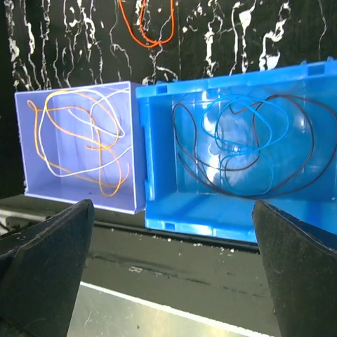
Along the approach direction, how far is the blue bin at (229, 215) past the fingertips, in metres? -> 0.074 m
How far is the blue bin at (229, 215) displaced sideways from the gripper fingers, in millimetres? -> right by 60 mm
